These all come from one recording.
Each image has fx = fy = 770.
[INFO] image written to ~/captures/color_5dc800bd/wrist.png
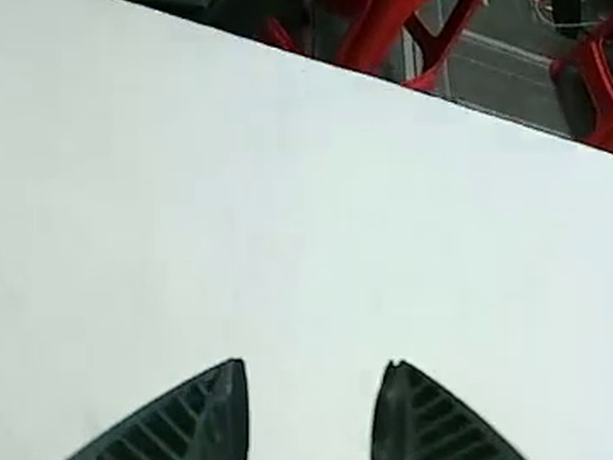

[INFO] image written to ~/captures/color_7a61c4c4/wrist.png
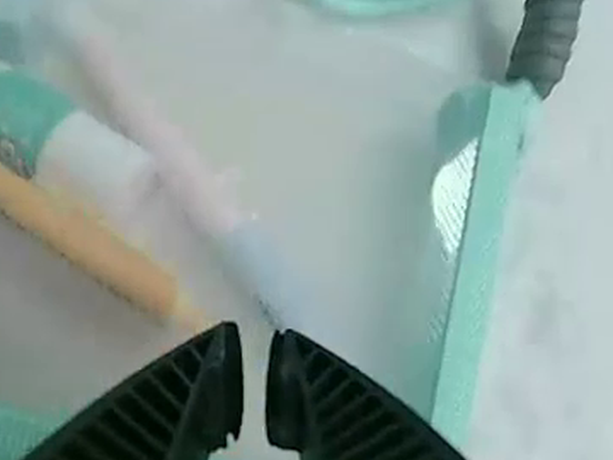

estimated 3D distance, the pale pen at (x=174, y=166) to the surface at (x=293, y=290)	0.049 metres
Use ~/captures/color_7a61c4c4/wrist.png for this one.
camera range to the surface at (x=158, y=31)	0.240 metres
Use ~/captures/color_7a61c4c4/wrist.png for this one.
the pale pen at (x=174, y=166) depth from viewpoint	0.213 metres
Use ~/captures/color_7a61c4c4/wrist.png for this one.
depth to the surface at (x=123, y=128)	0.218 metres
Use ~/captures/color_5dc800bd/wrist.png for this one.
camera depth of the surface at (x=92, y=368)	0.327 metres
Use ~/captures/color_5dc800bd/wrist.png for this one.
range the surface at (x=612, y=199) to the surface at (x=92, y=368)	0.362 metres
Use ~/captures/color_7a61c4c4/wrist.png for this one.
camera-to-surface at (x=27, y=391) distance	0.174 metres
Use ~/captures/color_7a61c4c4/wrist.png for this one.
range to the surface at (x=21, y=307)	0.184 metres
